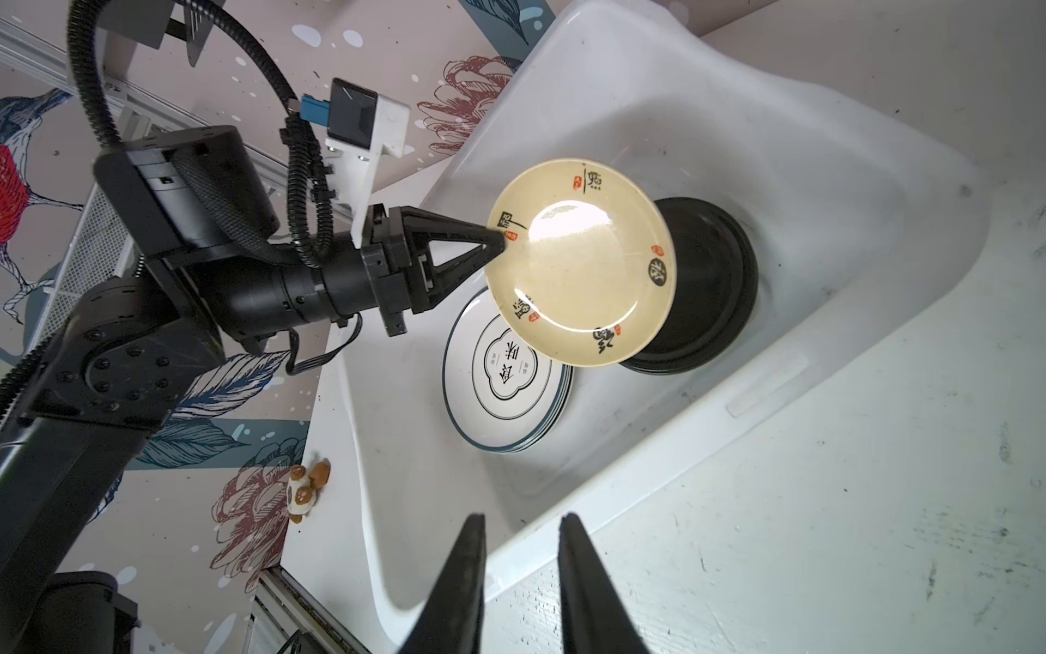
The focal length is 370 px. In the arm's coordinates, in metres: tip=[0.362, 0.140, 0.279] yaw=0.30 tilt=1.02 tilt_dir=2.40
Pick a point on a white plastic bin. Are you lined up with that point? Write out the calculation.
White plastic bin: pixel (764, 397)
Spot straight below the gripper: (727, 487)
Offset right in the picture ≈ 0.050 m
Offset up in the picture ≈ 0.042 m
Picture right, in the arm's axes = (cos(yaw), sin(yaw)) = (cos(0.30), sin(0.30)) = (0.955, 0.296)
Picture up, in the arm's axes = (-sin(yaw), cos(yaw)) = (-0.296, 0.955)
Move = offset right * picture right + offset up * picture up = 0.050 * (0.955, 0.296) + 0.042 * (-0.296, 0.955) = (0.035, 0.055) m
New position = tip + move = (0.362, 0.140) + (0.035, 0.055) = (0.397, 0.195) m
Distance to move = sqrt(0.035^2 + 0.055^2) = 0.065 m
Lined up (within 0.02 m)? 0.065 >= 0.02, so no
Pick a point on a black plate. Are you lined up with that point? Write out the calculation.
Black plate: pixel (707, 295)
Spot straight below the gripper: (727, 487)
Offset right in the picture ≈ 0.015 m (as if seen from straight overhead; perspective puts the point's pixel left of the landing spot)
Offset up in the picture ≈ 0.142 m
Picture right, in the arm's axes = (cos(yaw), sin(yaw)) = (cos(0.30), sin(0.30)) = (0.955, 0.296)
Picture up, in the arm's axes = (-sin(yaw), cos(yaw)) = (-0.296, 0.955)
Move = offset right * picture right + offset up * picture up = 0.015 * (0.955, 0.296) + 0.142 * (-0.296, 0.955) = (-0.028, 0.140) m
New position = tip + move = (0.362, 0.140) + (-0.028, 0.140) = (0.334, 0.280) m
Distance to move = sqrt((-0.028)^2 + 0.140^2) = 0.143 m
Lined up (within 0.02 m)? 0.143 >= 0.02, so no
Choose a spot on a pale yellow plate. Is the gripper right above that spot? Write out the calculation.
Pale yellow plate: pixel (583, 277)
Spot straight below the gripper: (727, 487)
Offset right in the picture ≈ -0.055 m
Offset up in the picture ≈ 0.146 m
Picture right, in the arm's axes = (cos(yaw), sin(yaw)) = (cos(0.30), sin(0.30)) = (0.955, 0.296)
Picture up, in the arm's axes = (-sin(yaw), cos(yaw)) = (-0.296, 0.955)
Move = offset right * picture right + offset up * picture up = -0.055 * (0.955, 0.296) + 0.146 * (-0.296, 0.955) = (-0.096, 0.123) m
New position = tip + move = (0.362, 0.140) + (-0.096, 0.123) = (0.266, 0.263) m
Distance to move = sqrt((-0.096)^2 + 0.123^2) = 0.156 m
Lined up (within 0.02 m)? 0.156 >= 0.02, so no
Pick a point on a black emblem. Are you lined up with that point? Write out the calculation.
Black emblem: pixel (510, 371)
Spot straight below the gripper: (727, 487)
Offset right in the picture ≈ -0.194 m
Offset up in the picture ≈ 0.110 m
Picture right, in the arm's axes = (cos(yaw), sin(yaw)) = (cos(0.30), sin(0.30)) = (0.955, 0.296)
Picture up, in the arm's axes = (-sin(yaw), cos(yaw)) = (-0.296, 0.955)
Move = offset right * picture right + offset up * picture up = -0.194 * (0.955, 0.296) + 0.110 * (-0.296, 0.955) = (-0.218, 0.048) m
New position = tip + move = (0.362, 0.140) + (-0.218, 0.048) = (0.144, 0.188) m
Distance to move = sqrt((-0.218)^2 + 0.048^2) = 0.223 m
Lined up (within 0.02 m)? 0.223 >= 0.02, so no
